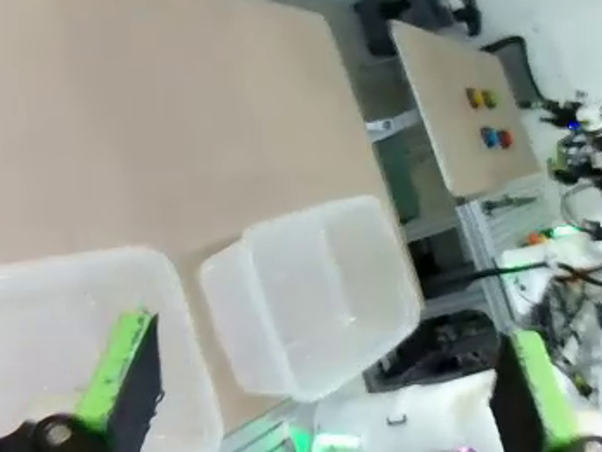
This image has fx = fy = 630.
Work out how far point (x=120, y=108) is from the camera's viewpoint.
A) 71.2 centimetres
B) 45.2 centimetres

A

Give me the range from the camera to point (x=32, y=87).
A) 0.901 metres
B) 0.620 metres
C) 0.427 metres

B

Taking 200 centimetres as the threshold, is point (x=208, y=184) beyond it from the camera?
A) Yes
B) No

B

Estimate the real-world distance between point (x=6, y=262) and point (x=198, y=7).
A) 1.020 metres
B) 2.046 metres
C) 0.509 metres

C

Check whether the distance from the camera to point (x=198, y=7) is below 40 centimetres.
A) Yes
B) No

B

